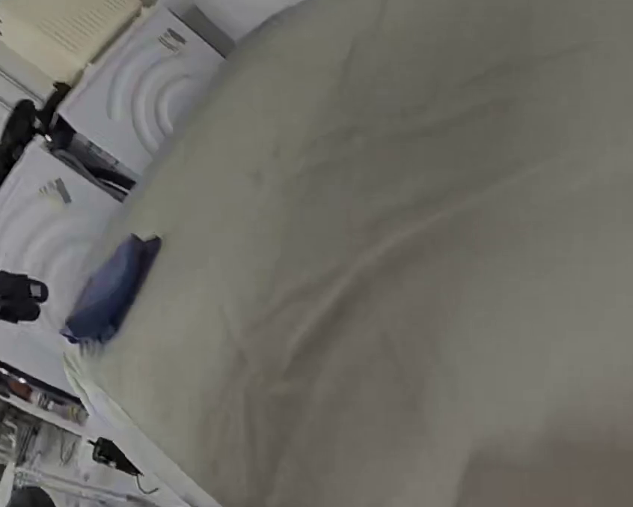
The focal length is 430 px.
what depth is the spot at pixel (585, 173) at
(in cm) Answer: Roughly 16.5 cm
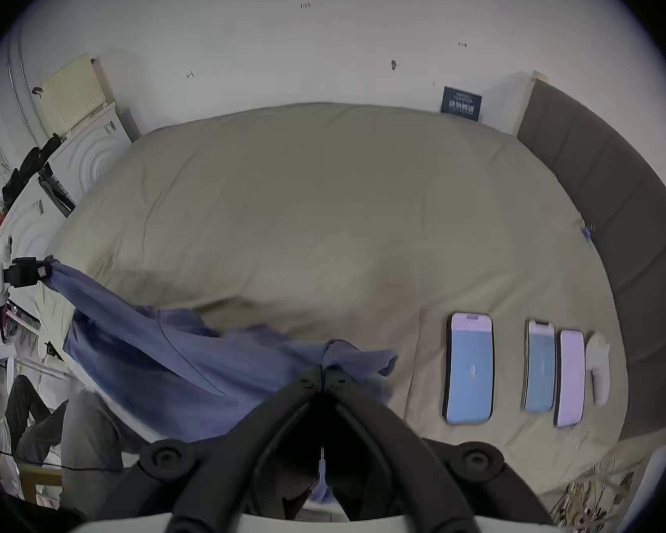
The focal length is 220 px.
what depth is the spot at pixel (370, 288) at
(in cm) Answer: Roughly 30.4 cm
